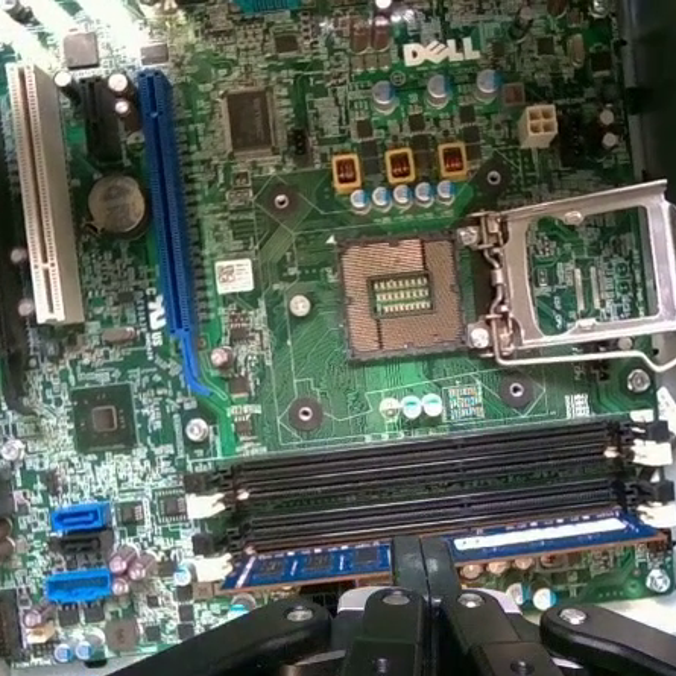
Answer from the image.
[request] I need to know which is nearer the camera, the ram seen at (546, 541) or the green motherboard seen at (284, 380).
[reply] ram
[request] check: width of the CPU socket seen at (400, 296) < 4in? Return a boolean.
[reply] True
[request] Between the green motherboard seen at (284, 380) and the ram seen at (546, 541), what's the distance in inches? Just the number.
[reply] 4.0
